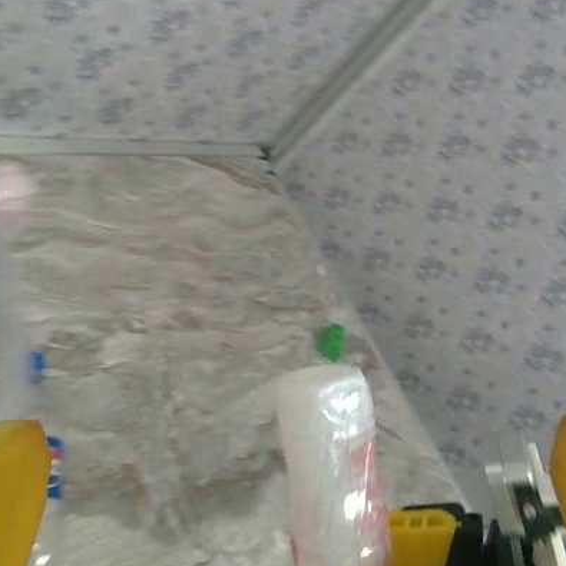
Operator: From where this photo was taken, how far away is the blue-capped bottle?
Robot: 41.3 centimeters
Operator: If I want the fingers aimed exactly at the blue-capped bottle, how do I shift them without going forward?
Robot: left by 17.7 centimeters; down by 29.3 centimeters
